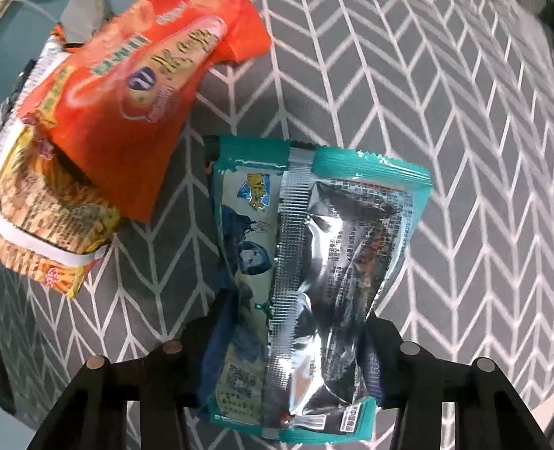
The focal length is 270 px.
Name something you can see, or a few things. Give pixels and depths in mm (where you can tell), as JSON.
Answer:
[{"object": "orange bag", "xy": [145, 73], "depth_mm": 93}, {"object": "cloth", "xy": [477, 164], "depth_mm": 118}, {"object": "noodle packet", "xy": [40, 213]}]

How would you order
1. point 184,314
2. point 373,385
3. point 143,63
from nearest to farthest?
point 373,385 → point 143,63 → point 184,314

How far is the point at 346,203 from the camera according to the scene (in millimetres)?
89

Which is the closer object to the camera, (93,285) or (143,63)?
(143,63)

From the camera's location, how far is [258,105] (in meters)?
0.127

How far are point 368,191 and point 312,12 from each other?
13.2cm

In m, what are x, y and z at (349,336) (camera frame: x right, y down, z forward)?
(0.025, 0.039, 0.087)

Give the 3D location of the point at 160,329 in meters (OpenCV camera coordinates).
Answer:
(-0.060, 0.052, 0.121)

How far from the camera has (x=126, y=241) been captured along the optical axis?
0.412 ft

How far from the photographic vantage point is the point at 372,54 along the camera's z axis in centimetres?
12.7

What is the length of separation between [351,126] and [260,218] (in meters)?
0.069

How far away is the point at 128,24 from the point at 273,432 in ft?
0.648

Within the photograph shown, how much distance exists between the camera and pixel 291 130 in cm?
12.5

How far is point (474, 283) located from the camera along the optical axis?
4.45 inches

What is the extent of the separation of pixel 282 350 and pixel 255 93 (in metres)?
0.120

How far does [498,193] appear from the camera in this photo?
0.116m

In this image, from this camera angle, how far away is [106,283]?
0.409 ft

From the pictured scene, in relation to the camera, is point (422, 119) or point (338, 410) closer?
point (338, 410)
